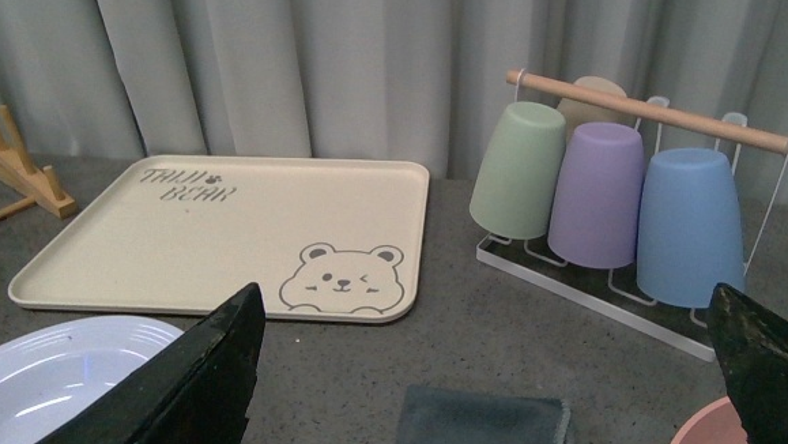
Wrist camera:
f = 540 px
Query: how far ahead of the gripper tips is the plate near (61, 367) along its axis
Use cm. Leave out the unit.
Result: 20
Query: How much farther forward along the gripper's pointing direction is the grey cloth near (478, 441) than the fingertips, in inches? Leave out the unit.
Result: 6
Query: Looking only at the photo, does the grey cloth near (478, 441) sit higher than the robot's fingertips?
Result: no
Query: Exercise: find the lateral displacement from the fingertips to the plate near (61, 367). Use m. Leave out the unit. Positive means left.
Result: 0.29
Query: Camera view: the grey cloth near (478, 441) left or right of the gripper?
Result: right
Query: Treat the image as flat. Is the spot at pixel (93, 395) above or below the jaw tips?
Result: below
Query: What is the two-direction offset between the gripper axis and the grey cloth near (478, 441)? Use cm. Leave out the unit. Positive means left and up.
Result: (-2, -27)
